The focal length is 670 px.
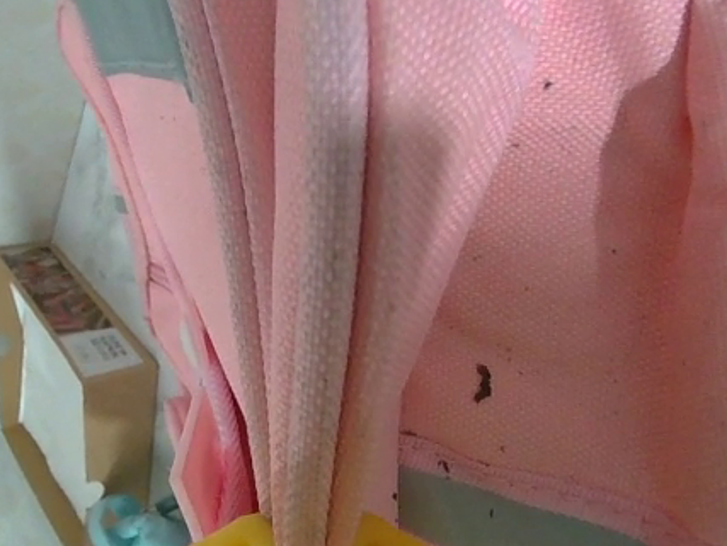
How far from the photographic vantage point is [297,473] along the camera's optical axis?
0.068m

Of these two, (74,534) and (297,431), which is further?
(74,534)

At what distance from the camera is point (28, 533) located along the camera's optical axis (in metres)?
0.746

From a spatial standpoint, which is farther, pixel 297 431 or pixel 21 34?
pixel 21 34

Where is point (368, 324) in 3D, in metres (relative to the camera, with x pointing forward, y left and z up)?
(0.066, 0.000, -0.005)

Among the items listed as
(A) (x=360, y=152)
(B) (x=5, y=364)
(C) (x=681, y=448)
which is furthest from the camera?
(B) (x=5, y=364)

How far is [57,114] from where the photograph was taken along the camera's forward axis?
19.25 inches

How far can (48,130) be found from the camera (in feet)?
1.627

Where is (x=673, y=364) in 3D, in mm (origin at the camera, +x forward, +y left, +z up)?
(121, -54, -16)

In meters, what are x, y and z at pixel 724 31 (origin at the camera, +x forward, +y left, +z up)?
(0.106, -0.053, 0.036)

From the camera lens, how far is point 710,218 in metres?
0.112

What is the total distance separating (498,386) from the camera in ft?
0.432

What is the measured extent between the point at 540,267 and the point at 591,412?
30 mm

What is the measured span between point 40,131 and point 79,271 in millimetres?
127

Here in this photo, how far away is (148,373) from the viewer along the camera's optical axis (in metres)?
0.477

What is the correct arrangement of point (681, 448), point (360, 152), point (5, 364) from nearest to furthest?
point (360, 152), point (681, 448), point (5, 364)

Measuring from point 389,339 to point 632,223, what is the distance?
0.073 metres

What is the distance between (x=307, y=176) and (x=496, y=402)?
8.4cm

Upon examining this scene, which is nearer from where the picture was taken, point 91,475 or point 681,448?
point 681,448

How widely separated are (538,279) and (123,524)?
1.390 feet

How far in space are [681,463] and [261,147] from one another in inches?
3.82

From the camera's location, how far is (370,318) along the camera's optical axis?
0.217ft

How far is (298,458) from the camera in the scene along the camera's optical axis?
67 millimetres
